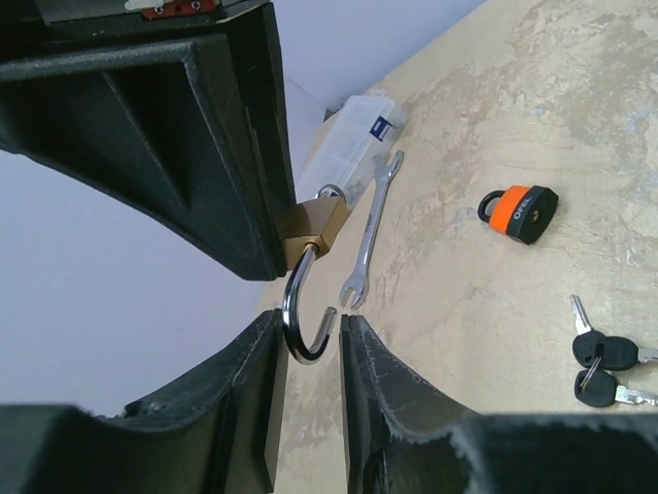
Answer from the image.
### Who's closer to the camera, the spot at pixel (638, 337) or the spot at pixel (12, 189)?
The spot at pixel (638, 337).

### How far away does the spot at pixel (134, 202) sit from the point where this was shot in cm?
Around 13.8 cm.

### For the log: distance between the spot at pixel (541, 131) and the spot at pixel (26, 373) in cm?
Around 65.4 cm.

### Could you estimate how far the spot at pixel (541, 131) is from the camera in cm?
Around 40.1 cm.

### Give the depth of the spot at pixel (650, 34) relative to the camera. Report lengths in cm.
Around 35.2 cm.

